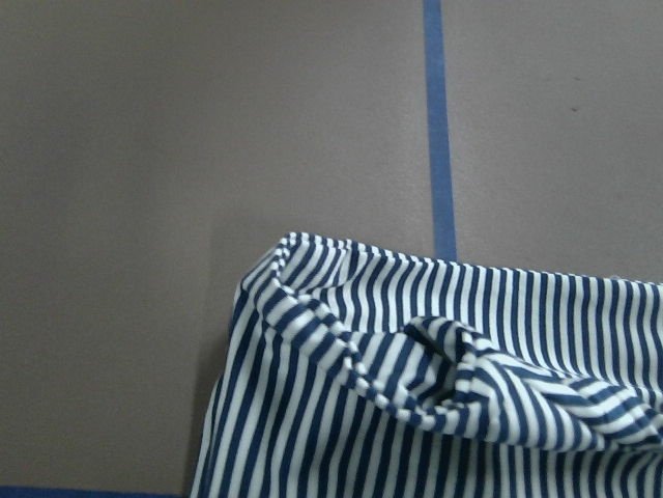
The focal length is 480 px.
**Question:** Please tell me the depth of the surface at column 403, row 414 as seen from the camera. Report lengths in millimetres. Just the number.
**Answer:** 162

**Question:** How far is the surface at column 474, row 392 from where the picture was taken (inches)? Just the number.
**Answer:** 6.4

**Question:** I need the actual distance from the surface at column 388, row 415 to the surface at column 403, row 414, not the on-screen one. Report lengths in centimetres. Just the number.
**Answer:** 1.6

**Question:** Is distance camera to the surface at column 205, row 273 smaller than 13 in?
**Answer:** Yes.

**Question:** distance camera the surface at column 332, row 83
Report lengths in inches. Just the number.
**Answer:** 9.2

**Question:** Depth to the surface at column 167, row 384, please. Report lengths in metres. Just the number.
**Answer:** 0.177

